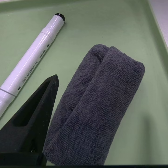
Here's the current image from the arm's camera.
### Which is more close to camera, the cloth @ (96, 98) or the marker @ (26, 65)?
the cloth

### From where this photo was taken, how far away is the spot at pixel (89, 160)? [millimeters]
112 millimeters

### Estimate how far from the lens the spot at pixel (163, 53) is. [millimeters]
175 millimeters

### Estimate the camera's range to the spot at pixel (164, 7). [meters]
0.203 meters

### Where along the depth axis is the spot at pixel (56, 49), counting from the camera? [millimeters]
198 millimeters

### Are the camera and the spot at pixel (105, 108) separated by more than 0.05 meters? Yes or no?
yes

